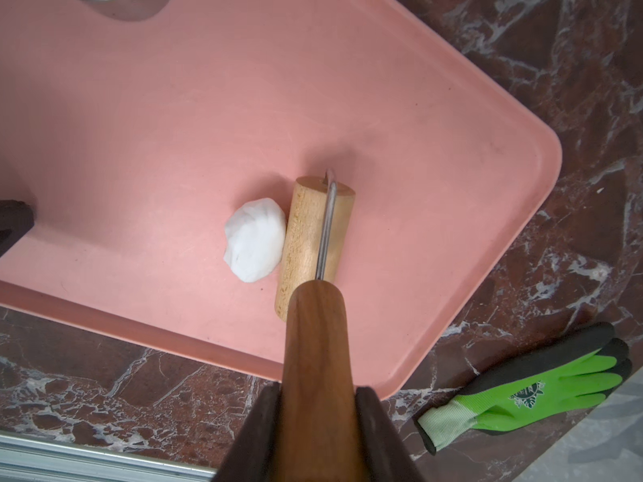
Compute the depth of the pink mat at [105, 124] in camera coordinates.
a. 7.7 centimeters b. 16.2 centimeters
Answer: b
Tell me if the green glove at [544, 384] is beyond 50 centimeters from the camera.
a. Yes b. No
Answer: b
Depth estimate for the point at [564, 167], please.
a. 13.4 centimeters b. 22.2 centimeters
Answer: b
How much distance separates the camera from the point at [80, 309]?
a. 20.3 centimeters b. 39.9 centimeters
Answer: a
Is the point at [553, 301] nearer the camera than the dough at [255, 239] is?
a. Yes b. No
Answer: b
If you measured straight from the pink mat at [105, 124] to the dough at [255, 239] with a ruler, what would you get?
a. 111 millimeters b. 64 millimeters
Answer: a
